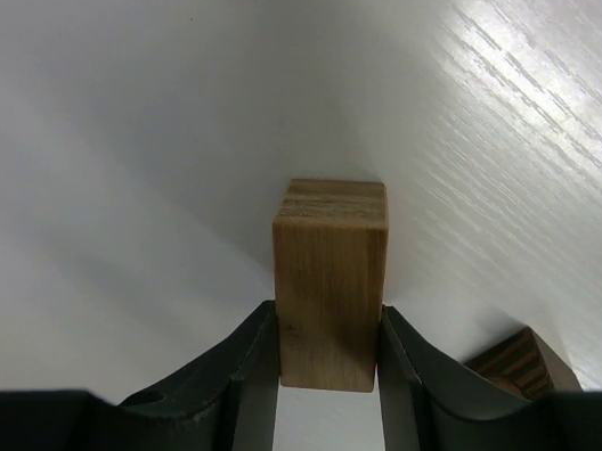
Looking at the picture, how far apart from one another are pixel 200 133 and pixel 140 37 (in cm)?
3.0

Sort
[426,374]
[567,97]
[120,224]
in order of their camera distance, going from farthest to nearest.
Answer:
1. [120,224]
2. [567,97]
3. [426,374]

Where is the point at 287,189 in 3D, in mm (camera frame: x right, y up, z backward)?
(-4, 10, -133)

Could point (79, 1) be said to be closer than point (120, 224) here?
Yes

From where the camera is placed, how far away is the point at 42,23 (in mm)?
133

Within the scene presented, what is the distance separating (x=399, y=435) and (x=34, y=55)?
5.64 inches

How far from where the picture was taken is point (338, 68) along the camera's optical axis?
0.12 meters

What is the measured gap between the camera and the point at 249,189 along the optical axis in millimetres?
144

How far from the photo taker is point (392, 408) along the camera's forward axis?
10.1 centimetres

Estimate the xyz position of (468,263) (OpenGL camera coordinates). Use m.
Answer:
(0.054, -0.012, -0.142)

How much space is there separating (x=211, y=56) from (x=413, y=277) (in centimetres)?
9.1

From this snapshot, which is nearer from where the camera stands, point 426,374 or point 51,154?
point 426,374

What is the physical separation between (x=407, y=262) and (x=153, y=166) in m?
0.09

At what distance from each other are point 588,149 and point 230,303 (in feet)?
0.41

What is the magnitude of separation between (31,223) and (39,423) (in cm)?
15.4

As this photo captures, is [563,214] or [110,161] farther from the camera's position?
[110,161]

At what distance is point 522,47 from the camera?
0.367ft

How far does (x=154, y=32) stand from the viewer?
5.04 inches

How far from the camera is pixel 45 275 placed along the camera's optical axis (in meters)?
0.18

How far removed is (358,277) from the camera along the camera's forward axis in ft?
0.39

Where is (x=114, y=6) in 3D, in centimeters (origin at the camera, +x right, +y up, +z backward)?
(-5.0, 5.9, -12.7)

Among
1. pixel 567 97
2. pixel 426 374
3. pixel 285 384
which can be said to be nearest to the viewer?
pixel 426 374

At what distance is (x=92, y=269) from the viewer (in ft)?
0.56
